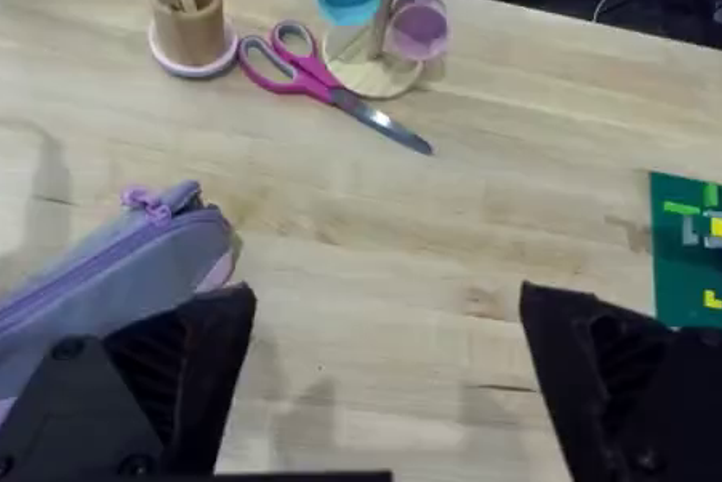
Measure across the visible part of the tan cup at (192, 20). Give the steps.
Real size ~ 5.6 cm
Edge pixels: (156, 24), (223, 18)
Apparent size = sqrt((223 - 156)**2 + (24 - 18)**2) = 67 px
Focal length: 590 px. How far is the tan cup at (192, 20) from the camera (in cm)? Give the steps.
Distance = focal length * real size / apparent size = 590 * 5.6 / 67 = 49.3 cm
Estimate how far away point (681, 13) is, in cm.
201.6
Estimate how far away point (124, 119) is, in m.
0.521
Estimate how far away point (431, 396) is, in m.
0.484
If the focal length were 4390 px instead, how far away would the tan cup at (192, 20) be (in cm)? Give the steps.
Distance = focal length * real size / apparent size = 4390 * 5.6 / 67 = 366.9 cm
